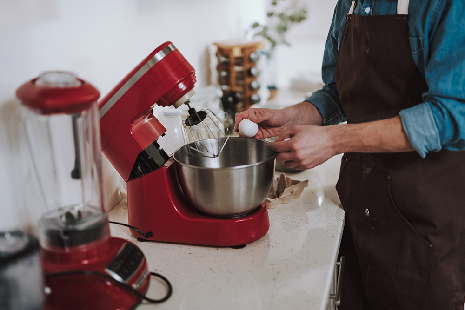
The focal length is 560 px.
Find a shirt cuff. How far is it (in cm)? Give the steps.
Pixel: (421, 128)
Edge pixels: (412, 106), (430, 151)
Apparent size = sqrt((430 - 412)^2 + (151 - 106)^2) = 48 px
Actual size: about 9.9 cm
Distance = focal length * actual size / apparent size = 560 * 9.9 / 48 = 115.5 cm
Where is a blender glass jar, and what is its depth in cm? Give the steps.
Pixel: (65, 159)
Edge pixels: (54, 72), (77, 249)
Apparent size = sqrt((77 - 54)^2 + (249 - 72)^2) = 178 px
Actual size: about 34.0 cm
Distance = focal length * actual size / apparent size = 560 * 34.0 / 178 = 107.0 cm
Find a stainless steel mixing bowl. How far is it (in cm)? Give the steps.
Pixel: (227, 176)
Edge pixels: (179, 182), (273, 169)
Apparent size = sqrt((273 - 179)^2 + (182 - 169)^2) = 95 px
Actual size: about 20.4 cm
Distance = focal length * actual size / apparent size = 560 * 20.4 / 95 = 120.3 cm
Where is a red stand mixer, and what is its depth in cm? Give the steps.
Pixel: (157, 164)
Edge pixels: (128, 74), (199, 244)
Apparent size = sqrt((199 - 128)^2 + (244 - 74)^2) = 184 px
Actual size: about 40.3 cm
Distance = focal length * actual size / apparent size = 560 * 40.3 / 184 = 122.7 cm
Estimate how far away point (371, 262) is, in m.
1.39
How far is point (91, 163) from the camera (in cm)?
110.2
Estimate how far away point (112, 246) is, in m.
1.07
